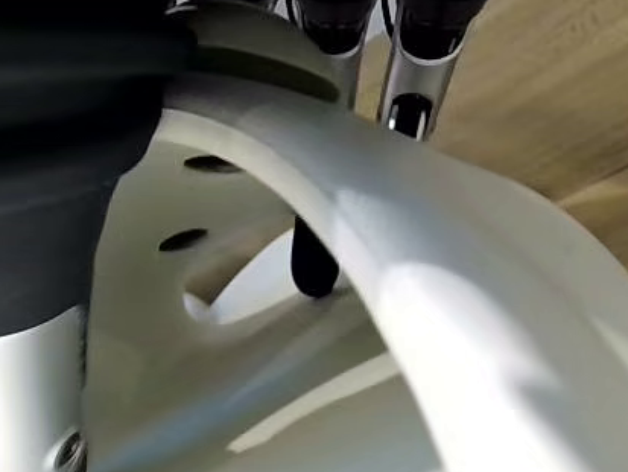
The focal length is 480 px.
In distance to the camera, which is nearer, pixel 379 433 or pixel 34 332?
pixel 34 332

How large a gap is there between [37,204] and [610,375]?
2.98 inches

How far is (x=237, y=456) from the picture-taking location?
0.395 ft

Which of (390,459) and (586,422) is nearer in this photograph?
(586,422)

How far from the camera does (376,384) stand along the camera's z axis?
127 mm

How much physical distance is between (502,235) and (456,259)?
0.67 inches

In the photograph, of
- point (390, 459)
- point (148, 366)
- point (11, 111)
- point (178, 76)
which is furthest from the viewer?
point (148, 366)

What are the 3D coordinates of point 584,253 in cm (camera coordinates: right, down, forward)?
(5.8, 0.4, 10.5)

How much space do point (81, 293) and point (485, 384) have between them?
5.5 centimetres

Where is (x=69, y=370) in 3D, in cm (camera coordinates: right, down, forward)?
(-3.8, 2.1, 7.3)

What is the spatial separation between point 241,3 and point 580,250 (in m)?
0.08

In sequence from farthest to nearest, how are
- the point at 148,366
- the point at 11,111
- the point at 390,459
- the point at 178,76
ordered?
the point at 148,366
the point at 390,459
the point at 178,76
the point at 11,111

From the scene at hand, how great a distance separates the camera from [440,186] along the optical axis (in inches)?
2.73

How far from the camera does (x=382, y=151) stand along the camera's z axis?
6.9 cm

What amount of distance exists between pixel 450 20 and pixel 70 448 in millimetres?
120

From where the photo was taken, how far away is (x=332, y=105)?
0.244ft

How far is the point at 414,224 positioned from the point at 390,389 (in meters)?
0.07

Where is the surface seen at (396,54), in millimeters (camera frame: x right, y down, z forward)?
(22, -50, 133)

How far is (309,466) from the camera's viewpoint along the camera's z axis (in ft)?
0.36

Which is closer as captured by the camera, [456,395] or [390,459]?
[456,395]

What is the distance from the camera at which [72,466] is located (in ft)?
0.27

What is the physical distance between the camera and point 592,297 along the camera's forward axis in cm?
8.4

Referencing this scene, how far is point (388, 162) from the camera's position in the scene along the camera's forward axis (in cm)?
6.7
